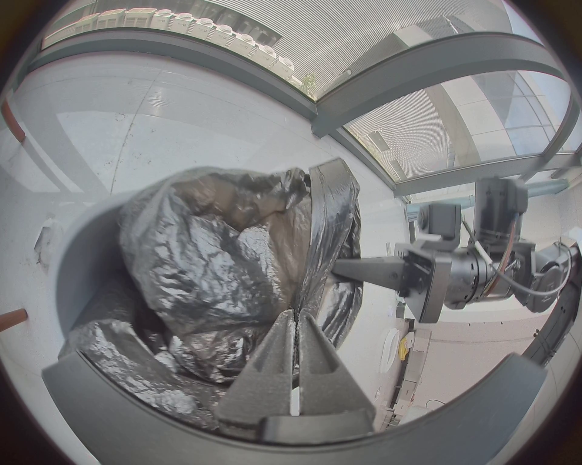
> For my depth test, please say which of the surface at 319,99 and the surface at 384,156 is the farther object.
surface at 384,156
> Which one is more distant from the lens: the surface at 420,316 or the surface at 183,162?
surface at 183,162
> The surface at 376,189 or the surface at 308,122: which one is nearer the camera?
surface at 308,122
